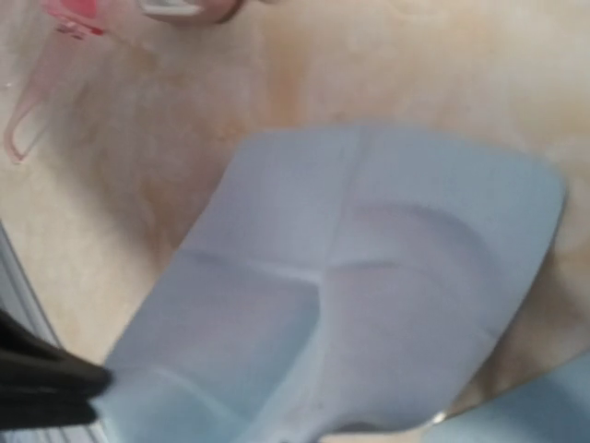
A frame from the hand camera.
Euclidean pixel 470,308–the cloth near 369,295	2.8 cm
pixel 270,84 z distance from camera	19.2 cm
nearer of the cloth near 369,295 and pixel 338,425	pixel 338,425
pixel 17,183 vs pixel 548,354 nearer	pixel 548,354
